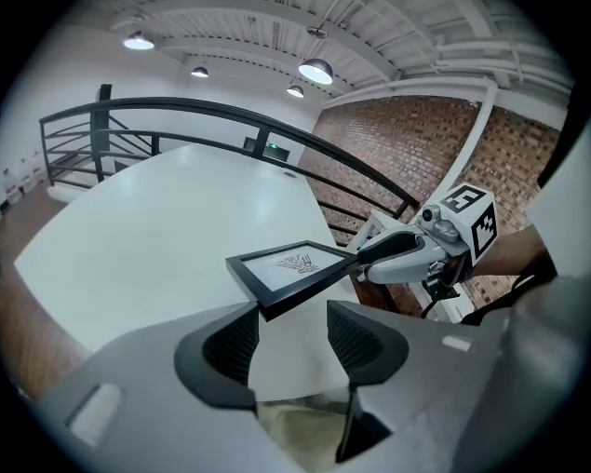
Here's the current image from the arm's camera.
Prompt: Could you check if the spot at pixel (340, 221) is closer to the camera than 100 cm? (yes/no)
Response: no

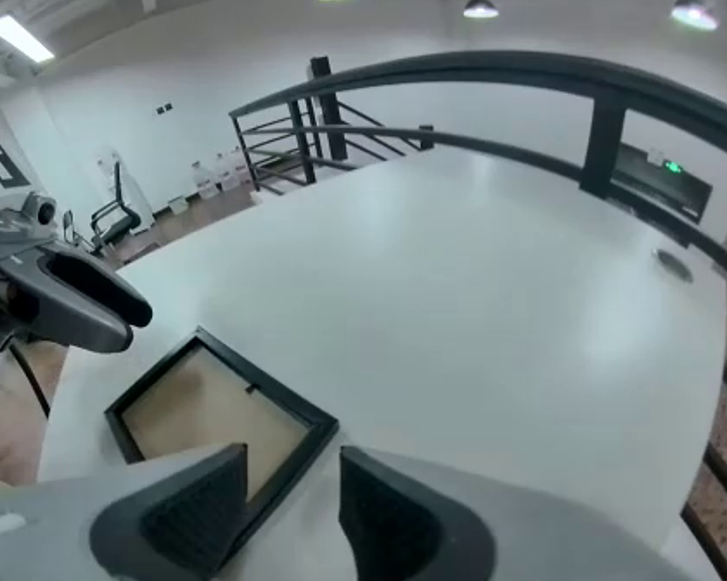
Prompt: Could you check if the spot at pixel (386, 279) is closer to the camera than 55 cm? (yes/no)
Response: yes

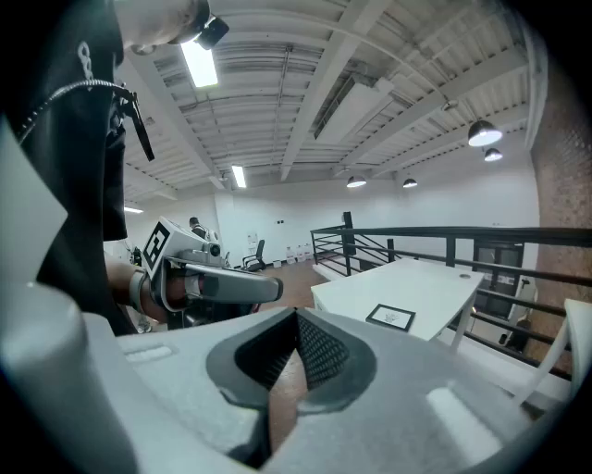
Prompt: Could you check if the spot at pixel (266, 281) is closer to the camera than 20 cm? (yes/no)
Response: yes

